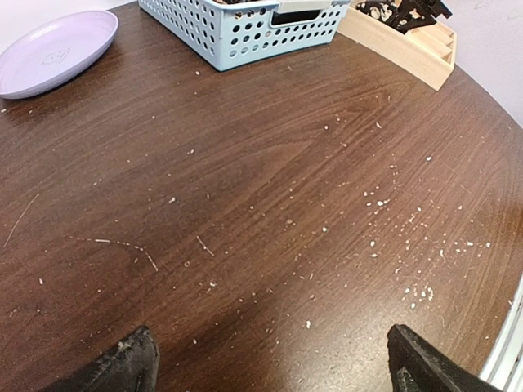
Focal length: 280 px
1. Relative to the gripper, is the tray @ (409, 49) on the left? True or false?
False
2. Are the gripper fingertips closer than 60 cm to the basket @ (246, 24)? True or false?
True
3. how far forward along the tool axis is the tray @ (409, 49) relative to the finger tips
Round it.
34 cm
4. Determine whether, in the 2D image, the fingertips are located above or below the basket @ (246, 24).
Below
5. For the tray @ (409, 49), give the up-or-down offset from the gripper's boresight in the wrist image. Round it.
Up 16 cm
